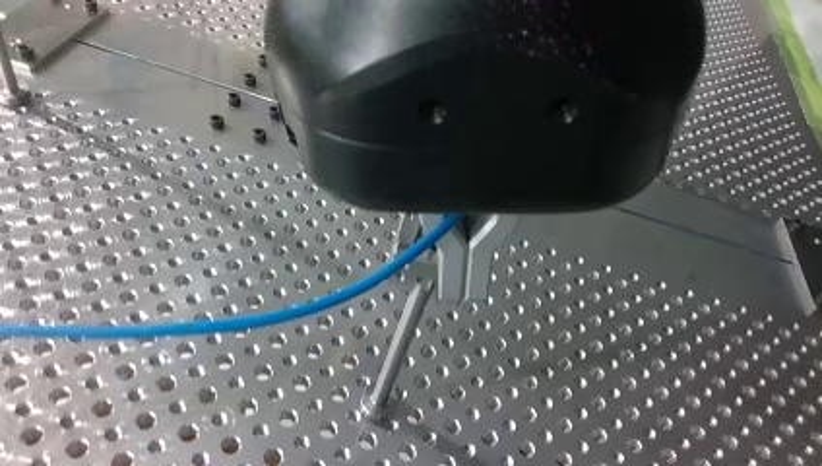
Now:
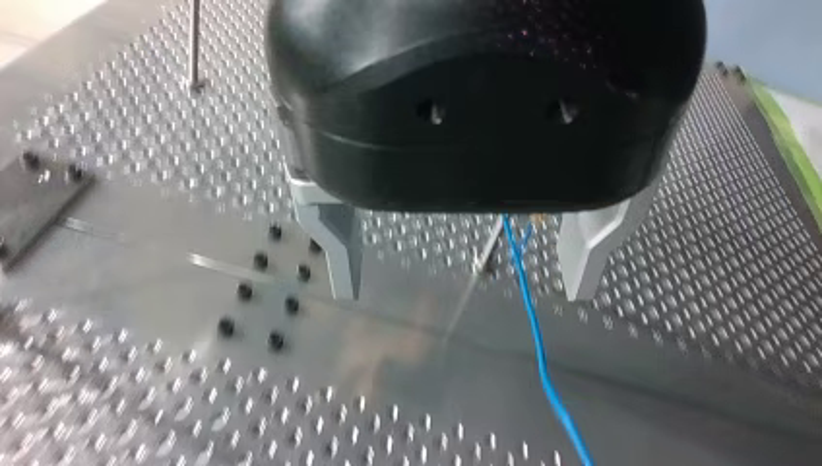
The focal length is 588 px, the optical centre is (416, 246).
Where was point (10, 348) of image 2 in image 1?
[39, 123]
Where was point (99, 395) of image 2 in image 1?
[110, 158]
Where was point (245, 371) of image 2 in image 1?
[232, 154]
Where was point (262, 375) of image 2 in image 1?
[247, 158]
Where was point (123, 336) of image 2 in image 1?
[131, 121]
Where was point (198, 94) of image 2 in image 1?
out of view
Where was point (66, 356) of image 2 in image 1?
[83, 130]
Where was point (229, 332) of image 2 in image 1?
[220, 127]
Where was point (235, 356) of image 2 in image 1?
[224, 143]
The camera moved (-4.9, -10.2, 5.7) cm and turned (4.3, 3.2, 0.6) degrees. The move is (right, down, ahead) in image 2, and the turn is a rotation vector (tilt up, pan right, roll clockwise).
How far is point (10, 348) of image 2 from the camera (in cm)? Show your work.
Match in image 1: (39, 123)
Lens distortion: small
Corrected for the turn = (39, 123) rotated by (-4.3, -3.2, -0.6) degrees = (-5, 169)
Disparity in y = 169 - 348 = -179 px
Pixels from centre = 169 - 246 = -77 px
Depth = (focal length · move down - pixels from centre · move ahead) / disparity = (588 · (-10.2) - (-77) · 5.7) / (-179) = (-5997.6 - (-438.9)) / (-179) = -5558.7 / (-179) = 31.1 cm
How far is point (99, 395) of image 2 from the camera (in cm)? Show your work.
Match in image 1: (110, 158)
Lens distortion: small
Corrected for the turn = (110, 158) rotated by (-4.3, -3.2, -0.6) degrees = (69, 204)
Disparity in y = 204 - 395 = -191 px
Pixels from centre = 204 - 246 = -42 px
Depth = (focal length · move down - pixels from centre · move ahead) / disparity = (588 · (-10.2) - (-42) · 5.7) / (-191) = (-5997.6 - (-239.4)) / (-191) = -5758.2 / (-191) = 30.1 cm
